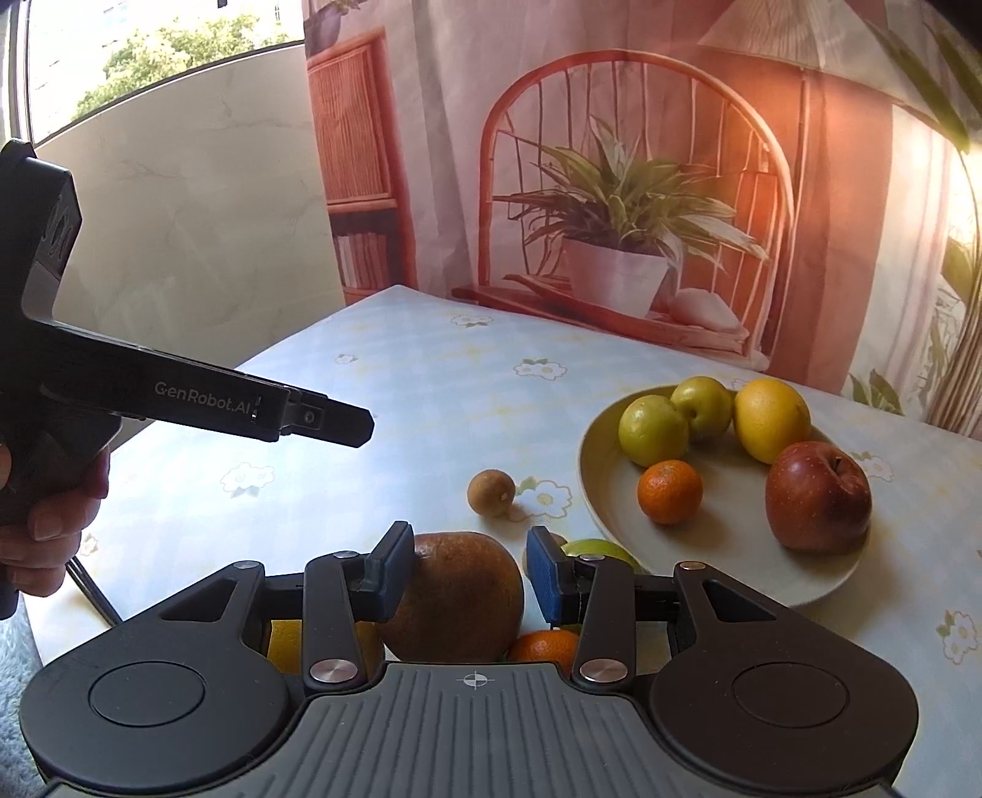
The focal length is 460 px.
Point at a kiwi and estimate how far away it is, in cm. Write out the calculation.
Location: (491, 493)
Opposite edges: (485, 517), (496, 470)
Apparent size = √((496 − 485)² + (517 − 470)²) = 48 px
Physical size ≈ 2.8 cm
Distance from the camera = focal length × physical size / apparent size = 460 × 2.8 / 48 = 26.8 cm
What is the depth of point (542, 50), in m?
0.397
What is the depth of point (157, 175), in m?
0.681
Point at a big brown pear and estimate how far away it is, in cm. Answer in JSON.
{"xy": [461, 602], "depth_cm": 11.8}
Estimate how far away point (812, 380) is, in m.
0.451
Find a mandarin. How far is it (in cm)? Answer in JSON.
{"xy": [669, 491], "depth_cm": 22.8}
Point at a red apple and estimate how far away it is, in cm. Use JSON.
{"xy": [820, 498], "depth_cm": 17.7}
